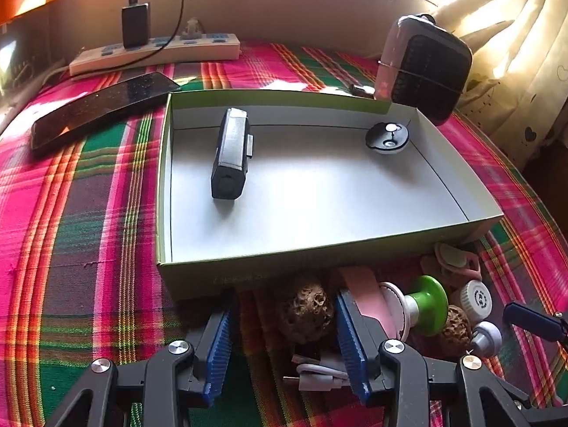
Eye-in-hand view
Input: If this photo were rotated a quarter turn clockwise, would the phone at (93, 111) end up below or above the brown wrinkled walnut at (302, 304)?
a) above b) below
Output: a
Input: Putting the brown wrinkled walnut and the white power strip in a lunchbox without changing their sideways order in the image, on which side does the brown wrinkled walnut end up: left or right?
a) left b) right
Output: b
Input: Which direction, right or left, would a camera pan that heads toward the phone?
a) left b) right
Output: a
